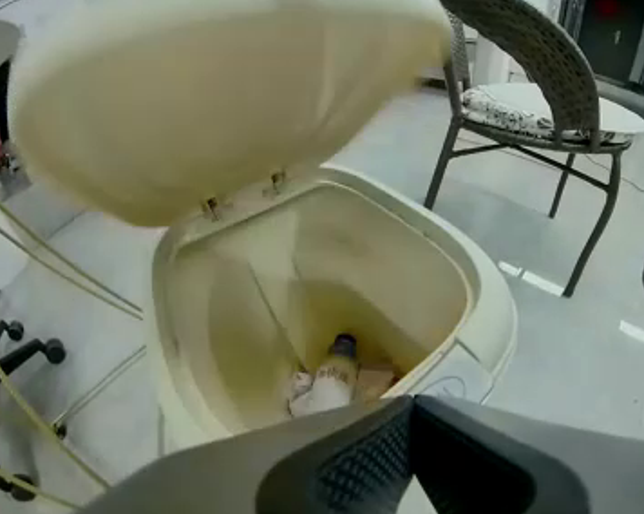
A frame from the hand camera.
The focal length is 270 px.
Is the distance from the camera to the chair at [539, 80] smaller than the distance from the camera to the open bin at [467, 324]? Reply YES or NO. NO
